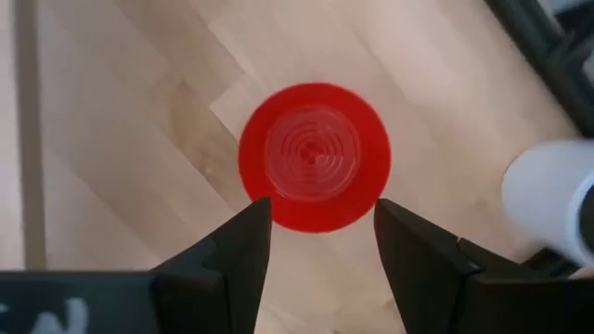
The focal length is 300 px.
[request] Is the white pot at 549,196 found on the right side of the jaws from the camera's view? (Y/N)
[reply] Y
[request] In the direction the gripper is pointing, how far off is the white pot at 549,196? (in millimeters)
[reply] 128 mm
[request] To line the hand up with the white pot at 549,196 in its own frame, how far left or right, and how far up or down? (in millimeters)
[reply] 198 mm to the right; 54 mm down
